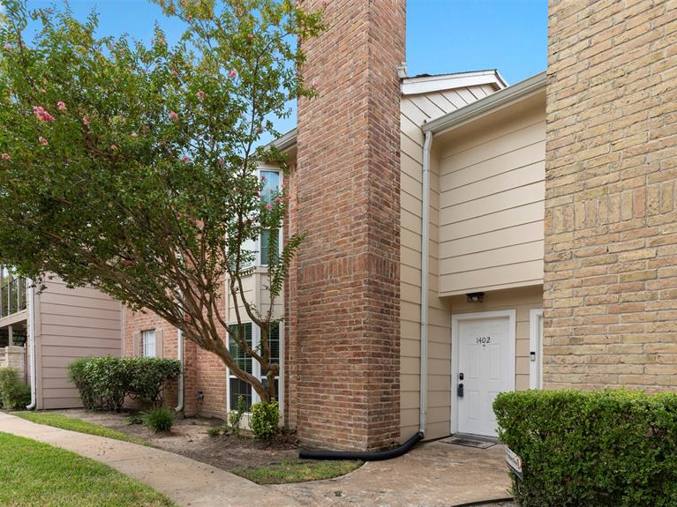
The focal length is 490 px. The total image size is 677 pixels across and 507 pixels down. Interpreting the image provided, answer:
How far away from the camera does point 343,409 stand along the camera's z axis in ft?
21.6

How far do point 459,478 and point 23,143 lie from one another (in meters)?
5.92

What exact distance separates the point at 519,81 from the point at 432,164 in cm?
192

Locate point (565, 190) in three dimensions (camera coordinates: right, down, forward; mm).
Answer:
(2116, -586, 4555)

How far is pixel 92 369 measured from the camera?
1117cm

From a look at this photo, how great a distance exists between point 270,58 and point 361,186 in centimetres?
201

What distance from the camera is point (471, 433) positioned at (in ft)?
25.0

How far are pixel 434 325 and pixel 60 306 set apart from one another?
9.96 metres

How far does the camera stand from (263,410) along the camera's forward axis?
7408 millimetres

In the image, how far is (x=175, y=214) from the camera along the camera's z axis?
19.3ft

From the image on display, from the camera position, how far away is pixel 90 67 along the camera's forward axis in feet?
17.7

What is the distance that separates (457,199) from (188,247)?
4201 millimetres

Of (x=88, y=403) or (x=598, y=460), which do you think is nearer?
(x=598, y=460)

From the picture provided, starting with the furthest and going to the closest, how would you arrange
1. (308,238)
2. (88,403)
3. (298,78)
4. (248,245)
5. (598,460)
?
(88,403) > (248,245) > (308,238) > (298,78) > (598,460)

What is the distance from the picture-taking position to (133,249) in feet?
20.2

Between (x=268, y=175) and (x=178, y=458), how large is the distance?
4.96 metres

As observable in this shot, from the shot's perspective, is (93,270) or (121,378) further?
(121,378)

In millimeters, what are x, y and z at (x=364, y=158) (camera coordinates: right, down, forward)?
(352, -1315, 6692)

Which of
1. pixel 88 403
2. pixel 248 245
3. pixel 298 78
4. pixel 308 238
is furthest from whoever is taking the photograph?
pixel 88 403

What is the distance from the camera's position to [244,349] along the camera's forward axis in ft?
23.6

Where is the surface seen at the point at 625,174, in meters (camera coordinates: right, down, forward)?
(2.46, -0.68, 4.20)

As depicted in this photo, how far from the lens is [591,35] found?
450cm

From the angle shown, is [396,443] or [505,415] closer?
[505,415]
